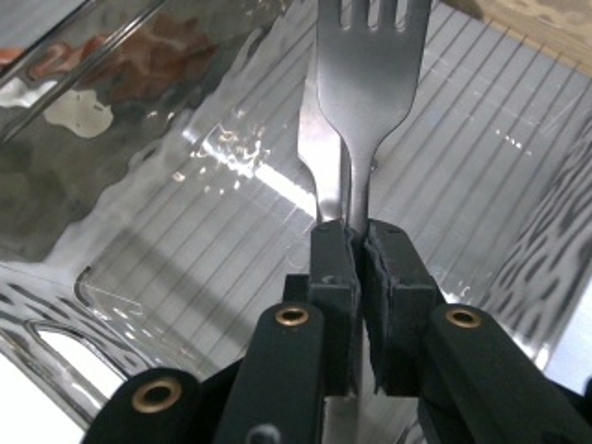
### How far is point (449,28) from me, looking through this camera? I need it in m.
about 0.216 m

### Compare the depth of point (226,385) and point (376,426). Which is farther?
point (376,426)

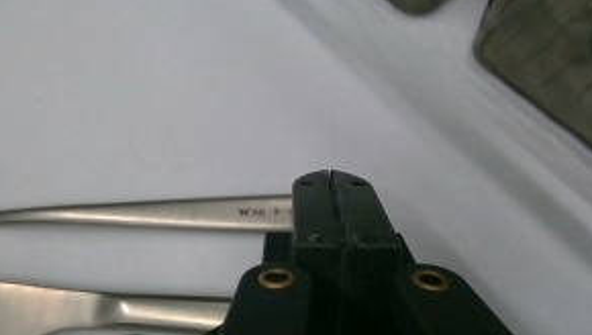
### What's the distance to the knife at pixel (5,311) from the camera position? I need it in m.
about 0.136 m

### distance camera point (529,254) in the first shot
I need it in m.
about 0.143 m

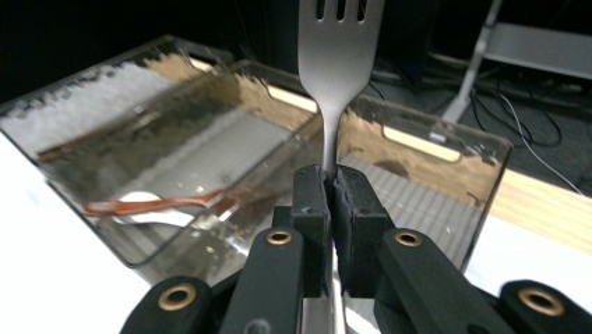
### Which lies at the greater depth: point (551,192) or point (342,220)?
point (551,192)

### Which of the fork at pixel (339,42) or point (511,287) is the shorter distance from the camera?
point (511,287)

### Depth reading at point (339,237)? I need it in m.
about 0.084 m

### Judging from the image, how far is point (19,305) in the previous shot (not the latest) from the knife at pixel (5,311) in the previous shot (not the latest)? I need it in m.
about 0.005 m

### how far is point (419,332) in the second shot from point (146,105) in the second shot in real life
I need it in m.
about 0.134 m

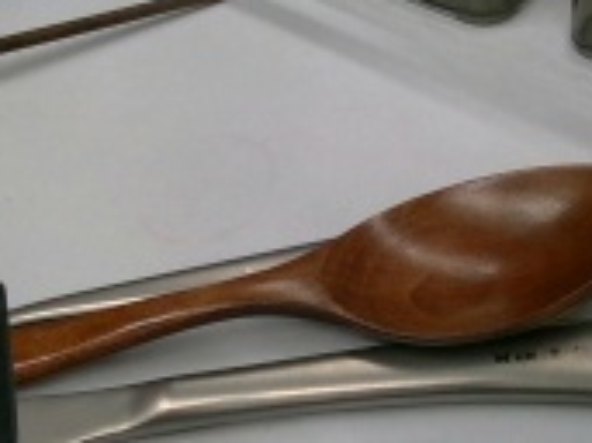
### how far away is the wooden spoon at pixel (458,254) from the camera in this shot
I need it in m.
about 0.148 m

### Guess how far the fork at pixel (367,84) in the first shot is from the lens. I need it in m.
about 0.082 m

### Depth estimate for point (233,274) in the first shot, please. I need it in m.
about 0.178 m

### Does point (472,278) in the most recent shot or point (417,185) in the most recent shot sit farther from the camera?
point (417,185) in the most recent shot

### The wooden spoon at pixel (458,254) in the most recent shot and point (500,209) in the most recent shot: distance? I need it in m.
about 0.013 m

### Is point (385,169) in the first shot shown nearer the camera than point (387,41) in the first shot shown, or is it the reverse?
point (387,41) in the first shot shown

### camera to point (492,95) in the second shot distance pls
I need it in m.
about 0.152 m

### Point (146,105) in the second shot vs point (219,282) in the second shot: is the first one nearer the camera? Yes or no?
no

